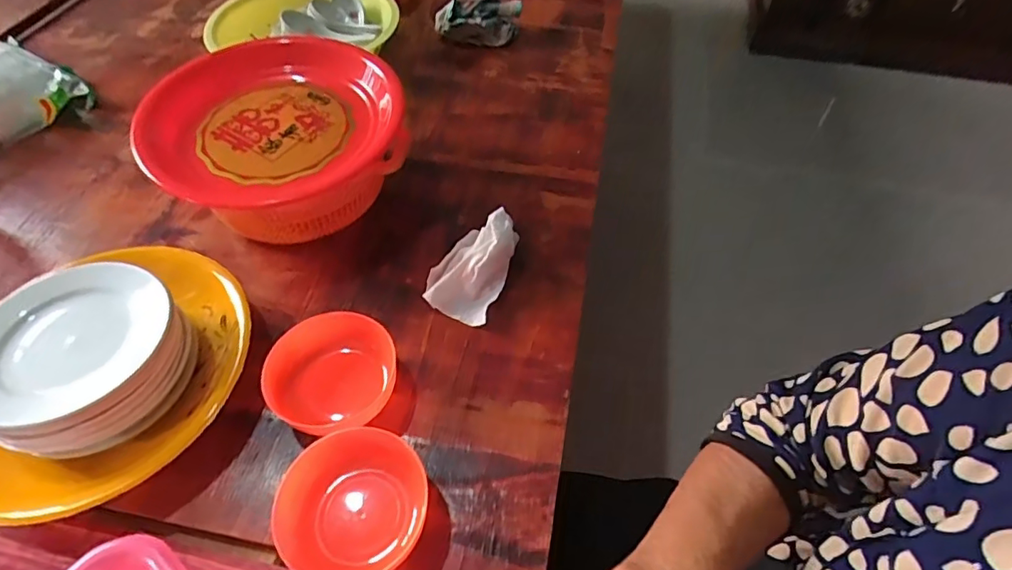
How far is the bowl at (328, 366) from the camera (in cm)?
44.5
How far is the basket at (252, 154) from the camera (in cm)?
57.5
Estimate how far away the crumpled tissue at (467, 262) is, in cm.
51.7
